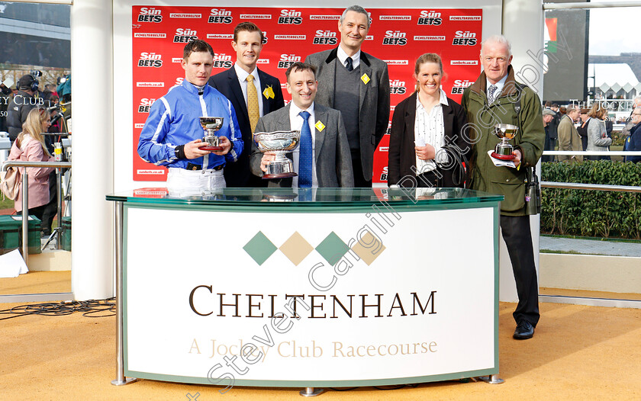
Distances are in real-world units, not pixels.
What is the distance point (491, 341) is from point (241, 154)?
2402mm

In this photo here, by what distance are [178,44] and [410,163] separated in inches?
106

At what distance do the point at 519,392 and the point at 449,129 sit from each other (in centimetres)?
194

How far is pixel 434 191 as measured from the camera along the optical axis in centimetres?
401

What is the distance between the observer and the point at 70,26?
6129 mm

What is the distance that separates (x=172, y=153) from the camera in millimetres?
4445

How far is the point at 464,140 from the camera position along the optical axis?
4.85m

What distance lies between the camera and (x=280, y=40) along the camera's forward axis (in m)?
6.20

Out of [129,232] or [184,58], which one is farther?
[184,58]

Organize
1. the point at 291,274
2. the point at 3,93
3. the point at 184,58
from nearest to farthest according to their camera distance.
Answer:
the point at 291,274 → the point at 184,58 → the point at 3,93

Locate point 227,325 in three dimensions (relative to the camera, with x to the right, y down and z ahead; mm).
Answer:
(-498, 665, 3521)

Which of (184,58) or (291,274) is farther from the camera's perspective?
(184,58)

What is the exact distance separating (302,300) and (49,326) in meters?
2.73

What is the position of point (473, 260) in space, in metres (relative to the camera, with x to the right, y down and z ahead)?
(0.86, 0.34, 3.72)

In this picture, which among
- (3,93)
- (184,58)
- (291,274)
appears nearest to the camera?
(291,274)

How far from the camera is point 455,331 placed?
3662 mm

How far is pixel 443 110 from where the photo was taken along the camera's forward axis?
15.9 feet

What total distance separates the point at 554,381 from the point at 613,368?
57 cm

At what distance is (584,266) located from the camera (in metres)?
6.65

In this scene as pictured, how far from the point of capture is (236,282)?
139 inches

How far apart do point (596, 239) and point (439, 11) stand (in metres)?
2.77

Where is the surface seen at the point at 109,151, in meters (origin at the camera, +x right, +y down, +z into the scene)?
(-1.95, -0.46, 6.12)

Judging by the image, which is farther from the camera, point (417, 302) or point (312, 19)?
point (312, 19)
